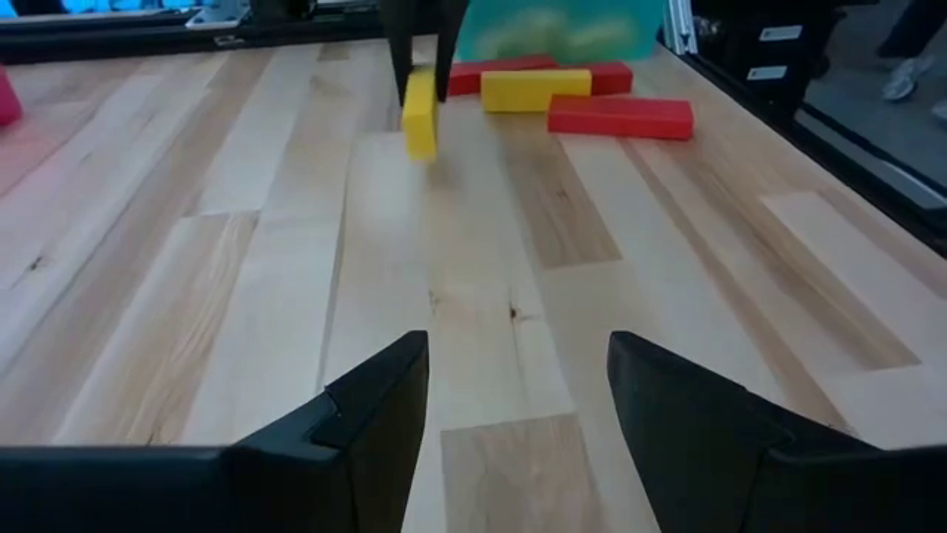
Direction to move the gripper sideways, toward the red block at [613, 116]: right.
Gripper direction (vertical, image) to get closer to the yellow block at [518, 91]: up.
